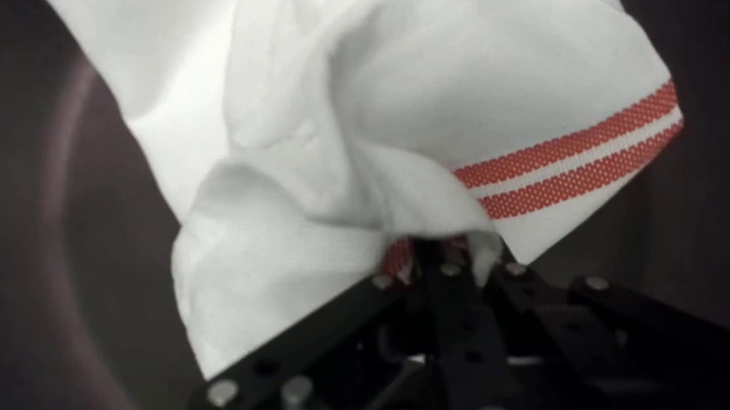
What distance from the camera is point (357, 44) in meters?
0.148

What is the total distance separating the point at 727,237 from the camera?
0.553 feet

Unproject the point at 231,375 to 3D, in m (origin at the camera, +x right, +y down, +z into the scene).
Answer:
(-0.025, 0.032, 0.091)

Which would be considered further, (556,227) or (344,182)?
(556,227)

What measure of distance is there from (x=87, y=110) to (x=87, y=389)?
0.099 meters

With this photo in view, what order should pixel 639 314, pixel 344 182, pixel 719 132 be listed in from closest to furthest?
1. pixel 639 314
2. pixel 344 182
3. pixel 719 132

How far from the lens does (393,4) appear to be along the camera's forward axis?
0.481 feet

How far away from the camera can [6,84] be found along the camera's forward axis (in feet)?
0.487

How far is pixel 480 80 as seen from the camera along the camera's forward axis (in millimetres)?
150

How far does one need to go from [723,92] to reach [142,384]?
0.758ft

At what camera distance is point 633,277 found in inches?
7.08

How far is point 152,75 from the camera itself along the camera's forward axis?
0.166 metres

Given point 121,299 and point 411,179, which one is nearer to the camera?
point 411,179

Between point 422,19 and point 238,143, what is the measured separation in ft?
0.235

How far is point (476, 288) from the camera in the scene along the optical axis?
12.2 centimetres

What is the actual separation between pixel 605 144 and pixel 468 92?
5.1cm

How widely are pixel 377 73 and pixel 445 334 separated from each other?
0.089m

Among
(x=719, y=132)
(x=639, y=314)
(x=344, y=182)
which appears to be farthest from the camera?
(x=719, y=132)

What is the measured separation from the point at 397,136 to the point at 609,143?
7.2 cm

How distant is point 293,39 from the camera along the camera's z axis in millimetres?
152

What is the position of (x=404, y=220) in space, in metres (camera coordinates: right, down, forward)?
(0.012, 0.005, 0.148)

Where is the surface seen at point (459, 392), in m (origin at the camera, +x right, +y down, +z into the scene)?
(0.015, 0.031, 0.079)

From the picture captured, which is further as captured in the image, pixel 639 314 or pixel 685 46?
pixel 685 46
